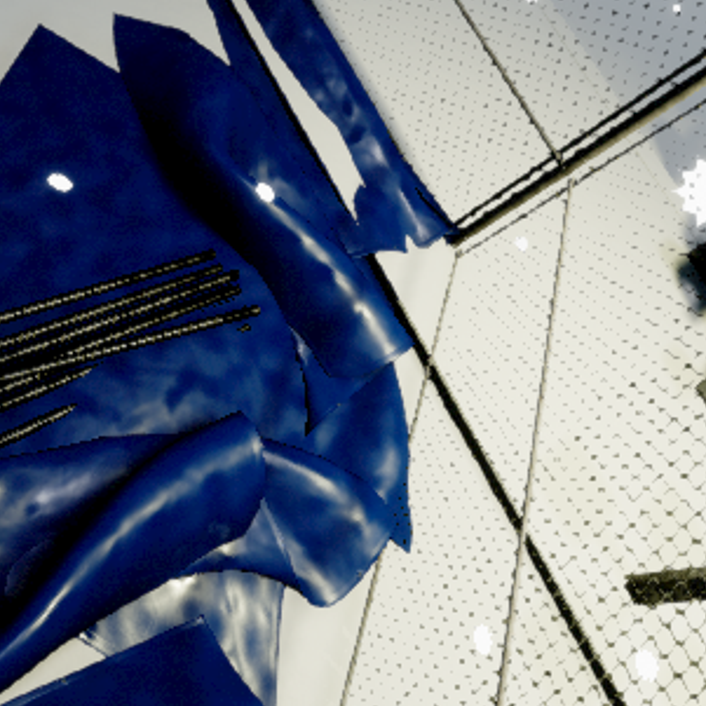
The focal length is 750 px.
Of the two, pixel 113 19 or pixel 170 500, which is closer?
pixel 170 500

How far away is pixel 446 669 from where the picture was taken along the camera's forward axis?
5853mm

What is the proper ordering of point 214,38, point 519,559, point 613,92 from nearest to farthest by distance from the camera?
point 519,559
point 214,38
point 613,92

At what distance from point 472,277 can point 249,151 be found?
2.47 meters

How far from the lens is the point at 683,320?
892 cm

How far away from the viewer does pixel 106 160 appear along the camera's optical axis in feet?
17.9

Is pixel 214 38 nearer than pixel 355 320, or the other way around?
pixel 355 320

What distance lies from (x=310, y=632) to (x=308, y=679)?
10.5 inches

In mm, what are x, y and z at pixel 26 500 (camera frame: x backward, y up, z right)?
(-4380, -835, -1904)

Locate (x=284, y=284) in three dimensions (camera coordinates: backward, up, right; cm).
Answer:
(-582, 55, -54)

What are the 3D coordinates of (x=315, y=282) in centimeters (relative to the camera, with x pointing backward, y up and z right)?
(-580, 57, -31)

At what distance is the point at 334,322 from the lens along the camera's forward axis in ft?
19.3

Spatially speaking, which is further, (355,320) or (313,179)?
(313,179)

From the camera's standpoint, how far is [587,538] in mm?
6887

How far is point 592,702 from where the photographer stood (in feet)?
21.4

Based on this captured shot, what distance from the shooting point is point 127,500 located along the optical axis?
4330 mm

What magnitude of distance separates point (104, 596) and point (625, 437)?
519cm

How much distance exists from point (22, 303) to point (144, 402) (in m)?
1.04

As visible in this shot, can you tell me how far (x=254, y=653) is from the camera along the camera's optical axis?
199 inches

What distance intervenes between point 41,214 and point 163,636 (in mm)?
2853

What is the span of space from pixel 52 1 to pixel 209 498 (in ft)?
13.9

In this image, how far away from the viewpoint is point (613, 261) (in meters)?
8.59

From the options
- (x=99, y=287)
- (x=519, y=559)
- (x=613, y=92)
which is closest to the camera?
(x=519, y=559)
